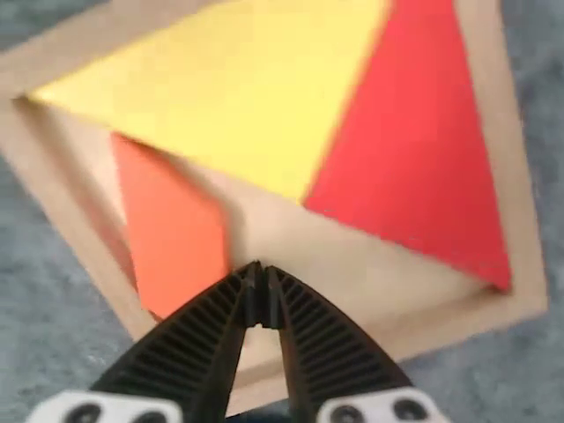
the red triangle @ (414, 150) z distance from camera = 11.6 cm
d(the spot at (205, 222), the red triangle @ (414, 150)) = 6.4 cm
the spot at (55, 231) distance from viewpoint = 12.2 cm
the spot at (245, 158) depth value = 11.6 cm
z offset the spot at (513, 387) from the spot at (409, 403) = 7.7 cm
